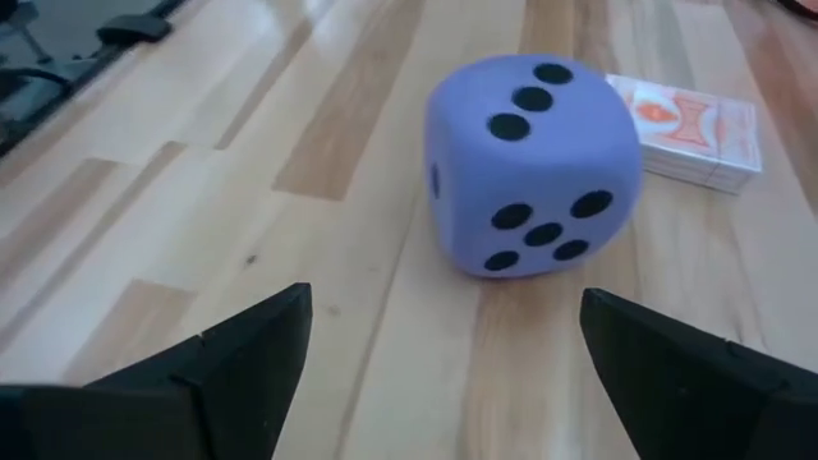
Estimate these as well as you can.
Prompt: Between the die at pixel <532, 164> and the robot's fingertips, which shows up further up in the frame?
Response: In the frame, the die at pixel <532, 164> appears further up.

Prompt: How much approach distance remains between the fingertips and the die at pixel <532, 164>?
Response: Around 5.6 cm forward.

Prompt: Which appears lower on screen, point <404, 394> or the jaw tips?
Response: In the picture, point <404, 394> appears lower than the jaw tips.

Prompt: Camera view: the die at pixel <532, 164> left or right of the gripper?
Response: The answer is right.

